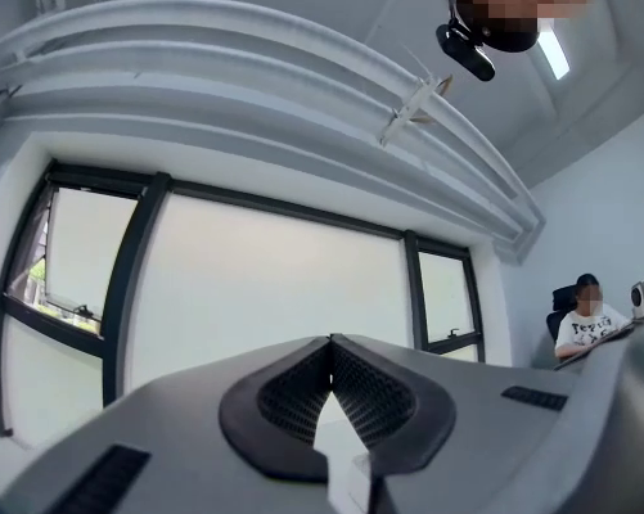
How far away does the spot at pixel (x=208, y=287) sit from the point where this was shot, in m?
0.856 meters, roughly.
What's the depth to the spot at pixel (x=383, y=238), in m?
1.408 meters, roughly.
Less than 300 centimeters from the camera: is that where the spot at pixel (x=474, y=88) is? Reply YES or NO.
YES.
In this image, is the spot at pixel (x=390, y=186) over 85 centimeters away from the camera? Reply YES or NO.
YES.
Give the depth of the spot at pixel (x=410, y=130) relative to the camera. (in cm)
The spot at pixel (x=410, y=130) sits about 81.5 centimeters away.
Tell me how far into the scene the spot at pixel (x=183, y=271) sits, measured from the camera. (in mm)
825 millimeters from the camera.
